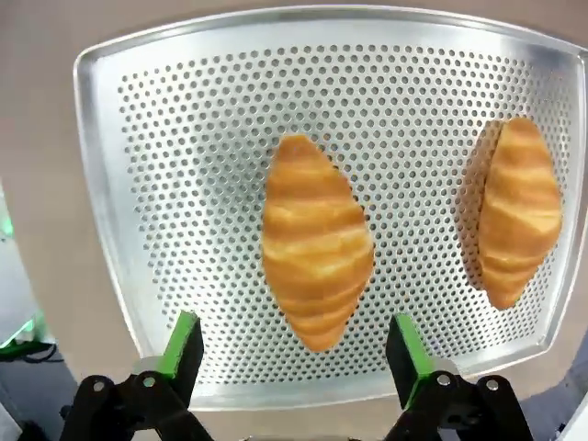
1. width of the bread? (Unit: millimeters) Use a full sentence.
Side to side, the width of the bread is about 66 mm.
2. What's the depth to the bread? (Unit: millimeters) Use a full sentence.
The camera is separated from the bread by 180 mm.
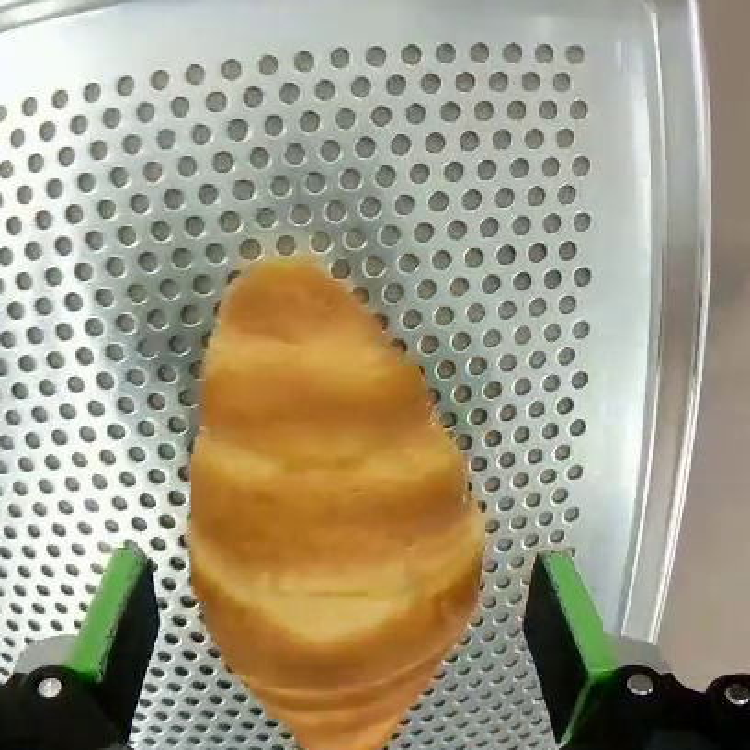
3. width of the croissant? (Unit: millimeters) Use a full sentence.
Side to side, the width of the croissant is about 64 mm.
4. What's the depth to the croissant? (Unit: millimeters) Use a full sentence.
The camera is separated from the croissant by 126 mm.
